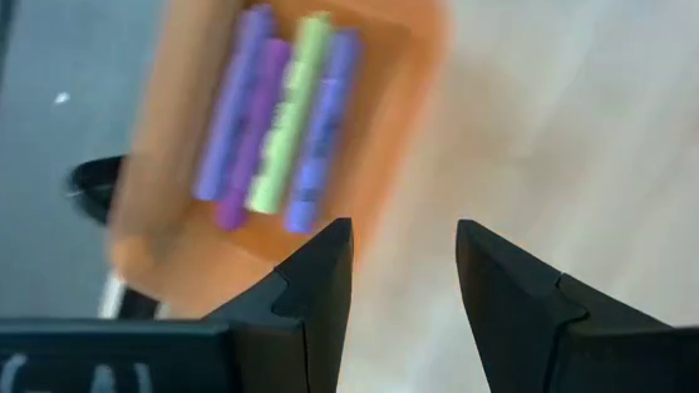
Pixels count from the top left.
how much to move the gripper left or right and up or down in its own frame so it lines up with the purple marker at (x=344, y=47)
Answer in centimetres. left by 2.7 cm, then up by 4.3 cm
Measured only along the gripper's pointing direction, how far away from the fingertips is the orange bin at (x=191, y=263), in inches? 4.2 in
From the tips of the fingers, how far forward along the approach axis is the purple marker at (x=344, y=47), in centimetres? 13.6 cm
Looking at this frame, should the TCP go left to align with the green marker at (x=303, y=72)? yes
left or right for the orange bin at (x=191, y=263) left
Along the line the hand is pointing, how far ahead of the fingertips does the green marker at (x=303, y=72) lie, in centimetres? 13.2 cm
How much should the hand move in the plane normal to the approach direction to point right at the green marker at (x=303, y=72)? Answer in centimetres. left by 5.0 cm, then up by 3.0 cm
